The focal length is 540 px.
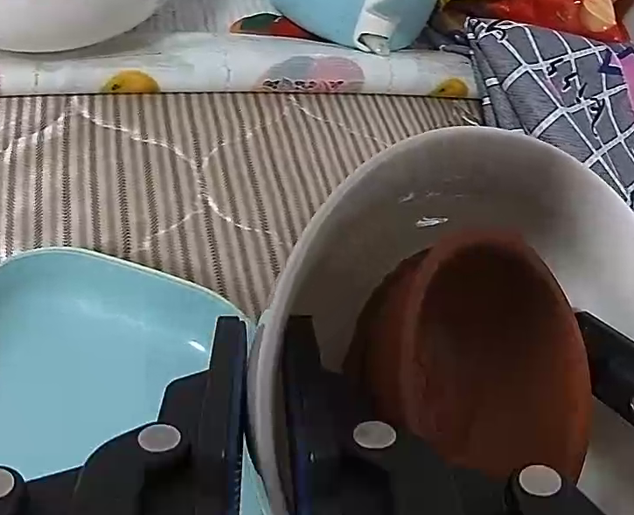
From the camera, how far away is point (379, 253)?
126 millimetres

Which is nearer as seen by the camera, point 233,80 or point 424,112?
point 233,80

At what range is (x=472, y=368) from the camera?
5.42 inches

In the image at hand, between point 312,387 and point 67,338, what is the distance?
6.75 inches

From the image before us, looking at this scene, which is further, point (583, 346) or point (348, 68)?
point (348, 68)

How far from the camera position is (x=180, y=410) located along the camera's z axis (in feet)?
0.292

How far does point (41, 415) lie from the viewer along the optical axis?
0.205 metres

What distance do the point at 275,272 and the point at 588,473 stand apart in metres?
0.196

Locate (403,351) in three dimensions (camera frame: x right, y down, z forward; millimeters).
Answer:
(17, 18, 101)

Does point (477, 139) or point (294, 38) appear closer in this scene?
point (477, 139)

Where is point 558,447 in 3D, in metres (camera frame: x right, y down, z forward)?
(0.063, 0.050, 0.124)

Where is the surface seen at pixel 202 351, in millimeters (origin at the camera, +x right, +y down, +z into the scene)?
(-51, 43, 238)

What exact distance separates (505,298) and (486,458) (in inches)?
1.64

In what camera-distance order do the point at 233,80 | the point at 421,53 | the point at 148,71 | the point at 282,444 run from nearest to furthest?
the point at 282,444, the point at 148,71, the point at 233,80, the point at 421,53

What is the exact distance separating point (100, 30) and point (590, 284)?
28.4cm

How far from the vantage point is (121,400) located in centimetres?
22.2

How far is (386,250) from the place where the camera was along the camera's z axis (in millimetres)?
127

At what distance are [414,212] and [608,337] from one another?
68 millimetres

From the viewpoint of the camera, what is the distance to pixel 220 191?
30.5cm

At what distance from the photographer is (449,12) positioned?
1.485 ft

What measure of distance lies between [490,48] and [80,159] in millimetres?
304

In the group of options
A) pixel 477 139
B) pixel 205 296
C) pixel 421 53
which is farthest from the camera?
pixel 421 53

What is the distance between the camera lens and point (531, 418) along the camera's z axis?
0.131m
